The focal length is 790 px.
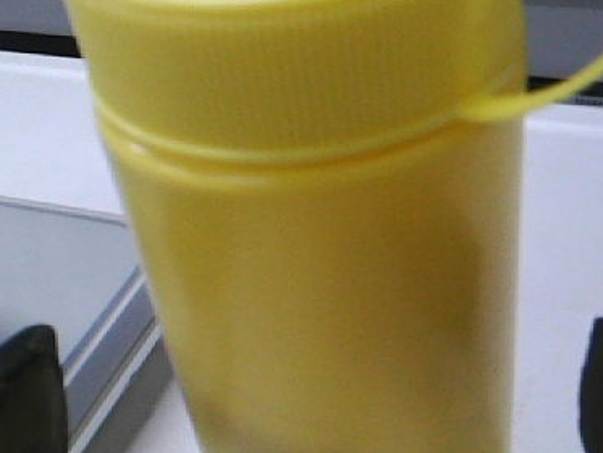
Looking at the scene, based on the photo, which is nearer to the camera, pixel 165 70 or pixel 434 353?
pixel 165 70

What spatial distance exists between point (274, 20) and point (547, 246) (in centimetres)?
22.6

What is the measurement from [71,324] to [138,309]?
1.9 cm

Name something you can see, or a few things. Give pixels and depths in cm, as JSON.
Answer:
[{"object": "bottle", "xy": [312, 201], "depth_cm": 9.8}]

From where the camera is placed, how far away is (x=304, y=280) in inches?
4.17

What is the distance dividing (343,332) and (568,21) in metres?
0.280

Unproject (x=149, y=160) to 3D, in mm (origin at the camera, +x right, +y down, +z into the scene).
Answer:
(-19, -8, 102)

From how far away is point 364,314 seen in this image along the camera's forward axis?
110 millimetres

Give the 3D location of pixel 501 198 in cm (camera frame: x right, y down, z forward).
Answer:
(3.0, -0.4, 11.9)

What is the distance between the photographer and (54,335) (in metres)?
0.113

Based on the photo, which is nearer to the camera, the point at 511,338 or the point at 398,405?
the point at 398,405

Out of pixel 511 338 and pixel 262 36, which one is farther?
pixel 511 338

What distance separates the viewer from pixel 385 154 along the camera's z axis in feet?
0.312

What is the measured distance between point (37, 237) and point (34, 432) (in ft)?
0.575

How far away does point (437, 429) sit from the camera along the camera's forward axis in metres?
0.133

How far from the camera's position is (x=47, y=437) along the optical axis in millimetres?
110

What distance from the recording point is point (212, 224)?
10.2cm

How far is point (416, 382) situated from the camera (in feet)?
0.404
